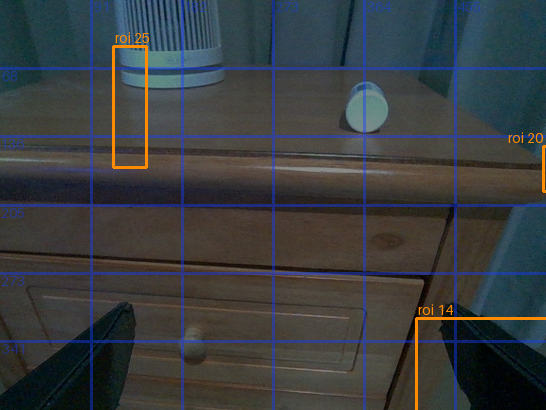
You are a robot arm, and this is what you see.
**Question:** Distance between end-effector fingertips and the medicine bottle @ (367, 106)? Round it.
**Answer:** The fingertips are 22 centimetres from the medicine bottle @ (367, 106).

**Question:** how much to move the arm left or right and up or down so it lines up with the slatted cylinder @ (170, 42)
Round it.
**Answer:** 10 centimetres to the left and 4 centimetres up, roughly.

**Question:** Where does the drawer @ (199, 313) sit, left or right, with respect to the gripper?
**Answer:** Left.

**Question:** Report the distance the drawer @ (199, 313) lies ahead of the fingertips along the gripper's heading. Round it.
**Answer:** Roughly 17 centimetres ahead of the tips.

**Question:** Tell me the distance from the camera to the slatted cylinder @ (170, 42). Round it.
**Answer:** Depth: 41 centimetres.

